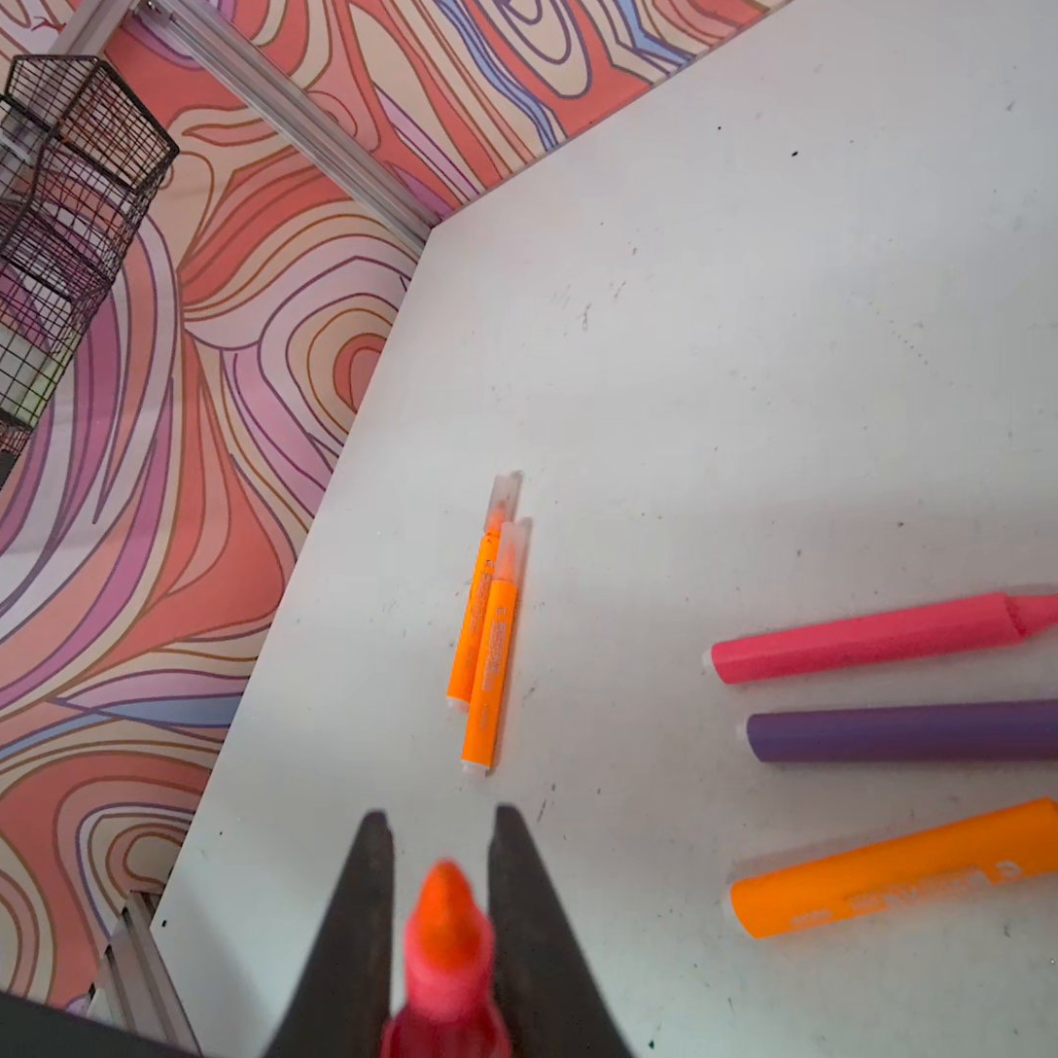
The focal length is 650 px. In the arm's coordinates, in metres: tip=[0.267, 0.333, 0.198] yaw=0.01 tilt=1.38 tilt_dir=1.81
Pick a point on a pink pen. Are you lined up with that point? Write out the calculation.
Pink pen: at (446, 942)
Where the gripper would land if lowered straight down: (925, 1009)
Offset right in the picture ≈ 0.012 m, ignoring height (the point only appears left of the landing spot because of the viewpoint)
Offset up in the picture ≈ -0.014 m, ignoring height (the point only appears above the landing spot because of the viewpoint)
Picture right, in the arm's axes = (cos(yaw), sin(yaw)) = (cos(0.01), sin(0.01)) = (1.000, 0.010)
Picture up, in the arm's axes = (-sin(yaw), cos(yaw)) = (-0.010, 1.000)
Move = offset right × picture right + offset up × picture up = 0.012 × (1.000, 0.010) + (-0.014) × (-0.010, 1.000) = (0.012, -0.014) m
New position = tip + move = (0.267, 0.333) + (0.012, -0.014) = (0.279, 0.319) m
Length of the move = √(0.012² + (-0.014)²) = 0.018 m
Lined up (within 0.02 m)? 0.018 < 0.02, so yes
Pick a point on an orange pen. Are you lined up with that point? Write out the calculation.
Orange pen: at (952, 862)
Where the gripper would land if lowered straight down: (925, 1009)
Offset right in the picture ≈ 0.026 m
Offset up in the picture ≈ 0.026 m
Picture right, in the arm's axes = (cos(yaw), sin(yaw)) = (cos(0.01), sin(0.01)) = (1.000, 0.010)
Picture up, in the arm's axes = (-sin(yaw), cos(yaw)) = (-0.010, 1.000)
Move = offset right × picture right + offset up × picture up = 0.026 × (1.000, 0.010) + 0.026 × (-0.010, 1.000) = (0.026, 0.026) m
New position = tip + move = (0.267, 0.333) + (0.026, 0.026) = (0.293, 0.359) m
Length of the move = √(0.026² + 0.026²) = 0.037 m
Lined up (within 0.02 m)? 0.037 ≥ 0.02, so no
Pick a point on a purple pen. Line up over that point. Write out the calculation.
Purple pen: at (1001, 730)
Where the gripper would land if lowered straight down: (925, 1009)
Offset right in the picture ≈ 0.053 m
Offset up in the picture ≈ 0.051 m
Picture right, in the arm's axes = (cos(yaw), sin(yaw)) = (cos(0.01), sin(0.01)) = (1.000, 0.010)
Picture up, in the arm's axes = (-sin(yaw), cos(yaw)) = (-0.010, 1.000)
Move = offset right × picture right + offset up × picture up = 0.053 × (1.000, 0.010) + 0.051 × (-0.010, 1.000) = (0.052, 0.052) m
New position = tip + move = (0.267, 0.333) + (0.052, 0.052) = (0.319, 0.385) m
Length of the move = √(0.052² + 0.052²) = 0.074 m
Lined up to begin with (within 0.02 m)? 0.074 ≥ 0.02, so no
